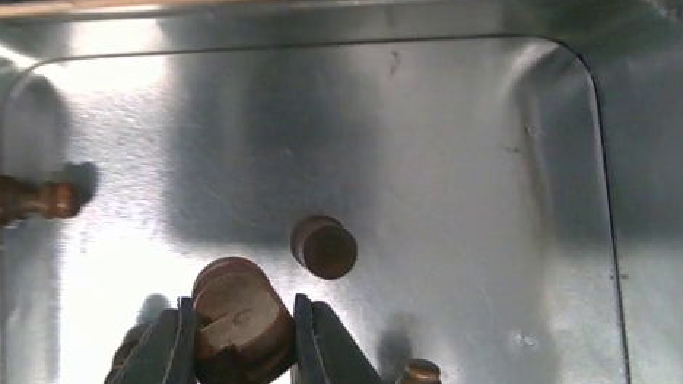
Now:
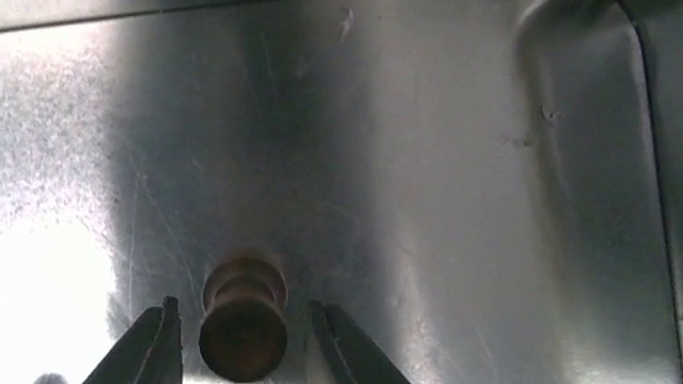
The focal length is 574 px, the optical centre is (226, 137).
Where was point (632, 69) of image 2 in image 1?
[590, 104]
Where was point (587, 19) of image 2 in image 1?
[559, 69]
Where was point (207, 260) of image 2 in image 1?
[292, 219]
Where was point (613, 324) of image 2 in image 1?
[575, 280]
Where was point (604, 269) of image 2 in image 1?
[569, 241]
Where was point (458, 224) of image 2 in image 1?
[468, 203]
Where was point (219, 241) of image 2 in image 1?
[301, 206]
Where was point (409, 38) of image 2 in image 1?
[438, 75]
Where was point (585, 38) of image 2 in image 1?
[558, 81]
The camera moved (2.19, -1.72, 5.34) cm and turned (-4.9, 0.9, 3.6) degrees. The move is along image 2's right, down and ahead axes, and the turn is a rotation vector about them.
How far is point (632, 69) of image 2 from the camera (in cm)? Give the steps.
Match in image 1: (590, 104)
Lens distortion: too large to triangulate
Depth ≈ 11.4 cm
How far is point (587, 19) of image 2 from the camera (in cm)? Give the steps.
Match in image 1: (559, 69)
Lens distortion: small
Without the rotation = (559, 69) rotated by (4.9, -0.9, -3.6) degrees = (546, -1)
Shift in x = 546 − 587 = -41 px
Pixels from centre = 546 − 226 = 320 px
Depth = (focal length × move right − pixels from centre × move ahead) ÷ shift = (574 × 2.19 − 320 × 5.34) ÷ (-41) = (1257.06 − 1708.8) ÷ (-41) = -451.74 ÷ (-41) = 11.0 cm
